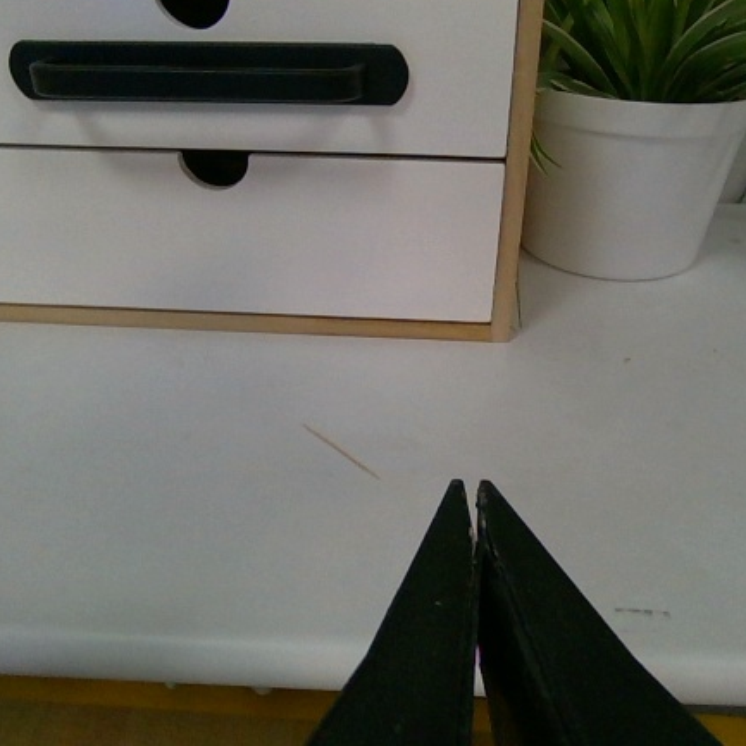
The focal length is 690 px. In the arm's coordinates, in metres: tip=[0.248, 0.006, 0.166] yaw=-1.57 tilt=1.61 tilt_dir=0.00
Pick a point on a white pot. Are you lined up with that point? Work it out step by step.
White pot: pixel (631, 176)
Spot straight below the gripper: below the image
Offset right in the image ≈ 0.149 m
Offset up in the image ≈ 0.384 m
Image right, in the arm's axes = (cos(yaw), sin(yaw)) = (cos(-1.57), sin(-1.57)) = (0.001, -1.000)
Image up, in the arm's axes = (-sin(yaw), cos(yaw)) = (1.000, 0.001)
Move = offset right × image right + offset up × image up = 0.149 × (0.001, -1.000) + 0.384 × (1.000, 0.001) = (0.384, -0.149) m
New position = tip + move = (0.248, 0.006) + (0.384, -0.149) = (0.632, -0.143) m
Distance to move = √(0.384² + (-0.149)²) = 0.412 m
Lined up (within 0.02 m)? 0.412 ≥ 0.02, so no
